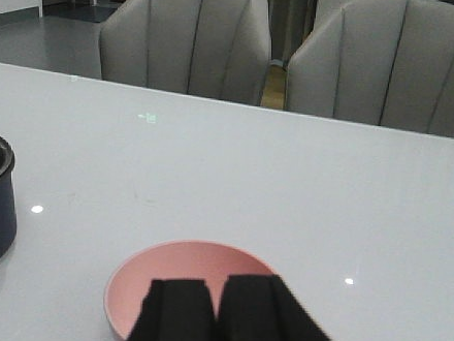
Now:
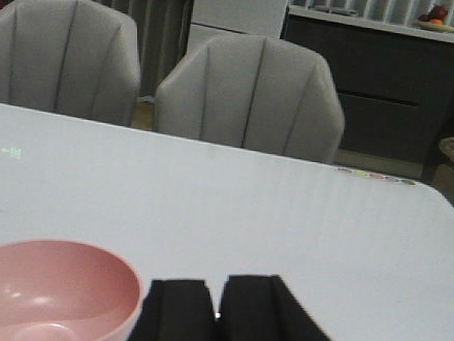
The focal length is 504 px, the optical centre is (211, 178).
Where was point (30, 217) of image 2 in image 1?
[174, 207]
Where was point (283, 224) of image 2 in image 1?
[433, 218]
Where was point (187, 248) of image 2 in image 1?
[327, 244]
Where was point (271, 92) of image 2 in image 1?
[415, 58]
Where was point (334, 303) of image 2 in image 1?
out of view
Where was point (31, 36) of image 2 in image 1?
[165, 14]
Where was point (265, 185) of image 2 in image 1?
[411, 170]
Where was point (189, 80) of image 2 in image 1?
[322, 49]
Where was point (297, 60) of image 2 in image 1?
[447, 20]
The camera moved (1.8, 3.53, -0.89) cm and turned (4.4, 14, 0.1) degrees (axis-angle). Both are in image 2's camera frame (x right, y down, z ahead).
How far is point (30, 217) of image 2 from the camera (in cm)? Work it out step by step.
Same point in image 1: (174, 207)
Lens distortion: small
With the camera's turn undone = (174, 207) rotated by (-4.4, -14, -0.1) degrees = (45, 249)
Shift in y = 249 - 217 = 32 px
Pixels from centre = 249 - 178 = 71 px
Depth = (focal length * move down - pixels from centre * move ahead) / shift = (504 * 3.53 - 71 * (-0.89)) / 32 = (1779.12 - (-63.19)) / 32 = 1842.31 / 32 = 57.6 cm
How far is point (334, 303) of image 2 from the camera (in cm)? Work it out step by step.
Same point in image 1: out of view, so can't triangulate
Depth ~ 50.9 cm
